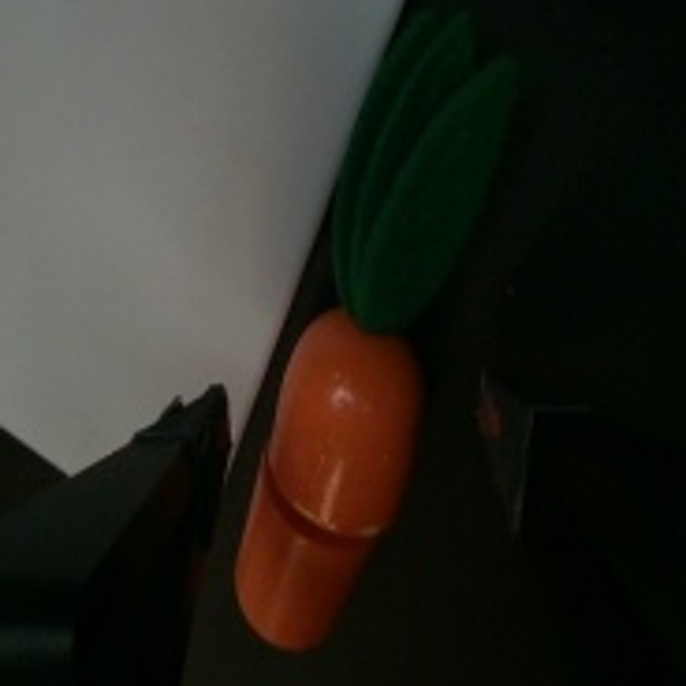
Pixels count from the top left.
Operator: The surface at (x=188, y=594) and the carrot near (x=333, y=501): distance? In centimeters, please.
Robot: Roughly 4.2cm in a straight line.
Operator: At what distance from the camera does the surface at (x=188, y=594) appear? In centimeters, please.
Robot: 11.5cm or so.
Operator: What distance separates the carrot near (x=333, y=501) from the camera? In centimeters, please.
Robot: The carrot near (x=333, y=501) sits about 14.4cm away.
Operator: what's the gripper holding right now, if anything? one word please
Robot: nothing
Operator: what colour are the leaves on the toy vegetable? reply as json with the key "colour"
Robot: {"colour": "green"}
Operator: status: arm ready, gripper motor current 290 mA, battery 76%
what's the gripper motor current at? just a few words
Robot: it's at 290 mA
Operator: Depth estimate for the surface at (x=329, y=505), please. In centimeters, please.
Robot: The surface at (x=329, y=505) sits about 14.5cm away.
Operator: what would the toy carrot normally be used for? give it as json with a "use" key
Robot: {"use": "pretend play"}
